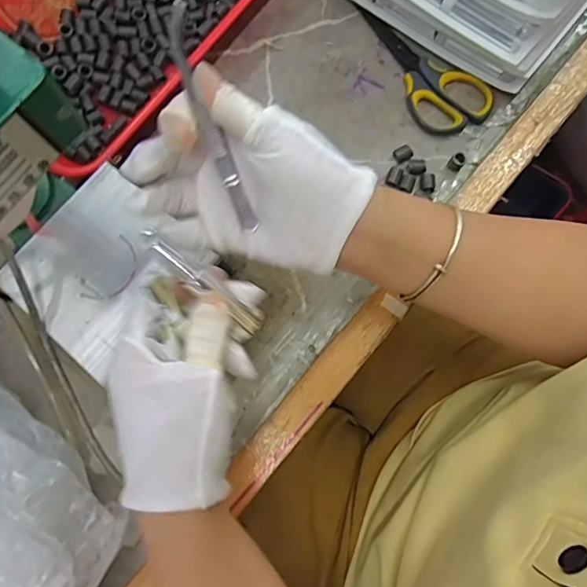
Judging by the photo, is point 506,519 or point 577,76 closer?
point 506,519

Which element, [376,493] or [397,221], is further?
[376,493]

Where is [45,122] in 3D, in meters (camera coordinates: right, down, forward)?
(-0.086, -0.060, 0.175)

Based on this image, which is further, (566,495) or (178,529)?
(178,529)

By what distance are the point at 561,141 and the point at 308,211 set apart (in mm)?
882

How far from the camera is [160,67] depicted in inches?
17.41

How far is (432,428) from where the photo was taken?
1.357 feet

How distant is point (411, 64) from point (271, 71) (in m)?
0.123

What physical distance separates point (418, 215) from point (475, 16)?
0.214m

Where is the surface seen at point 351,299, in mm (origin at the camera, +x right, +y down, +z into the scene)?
(46, 4, 404)

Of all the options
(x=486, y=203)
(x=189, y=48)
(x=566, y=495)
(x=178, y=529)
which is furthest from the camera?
(x=189, y=48)

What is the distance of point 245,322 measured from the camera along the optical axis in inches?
11.49

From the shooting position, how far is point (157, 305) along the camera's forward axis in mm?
266

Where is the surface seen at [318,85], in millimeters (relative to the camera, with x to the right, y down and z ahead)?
(22, -184, 444)

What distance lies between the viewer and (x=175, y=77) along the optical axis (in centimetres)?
44.6

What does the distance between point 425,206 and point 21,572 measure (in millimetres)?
294

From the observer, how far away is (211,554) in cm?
26.1

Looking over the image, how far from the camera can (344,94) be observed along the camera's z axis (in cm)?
44.2

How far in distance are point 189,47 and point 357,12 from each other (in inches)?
6.09

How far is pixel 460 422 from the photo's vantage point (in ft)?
1.269

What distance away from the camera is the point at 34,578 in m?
0.256

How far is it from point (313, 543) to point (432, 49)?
43.6 cm

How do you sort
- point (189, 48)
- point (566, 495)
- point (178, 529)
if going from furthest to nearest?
point (189, 48), point (178, 529), point (566, 495)
